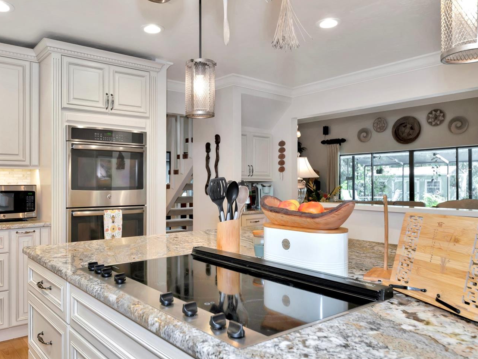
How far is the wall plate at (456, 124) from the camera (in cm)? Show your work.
Edges: (447, 124), (468, 124)
True span ≈ 39.4 cm
Apparent span = 468 - 447 = 21 px
Focal length ≈ 380 px
Distance from the camera = focal length × true span / apparent span = 380 × 39.4 / 21 = 713.0 cm
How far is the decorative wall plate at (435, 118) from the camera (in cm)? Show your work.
Edges: (426, 117), (445, 117)
True span ≈ 38.5 cm
Apparent span = 445 - 426 = 19 px
Distance from the camera = focal length × true span / apparent span = 380 × 38.5 / 19 = 770.0 cm
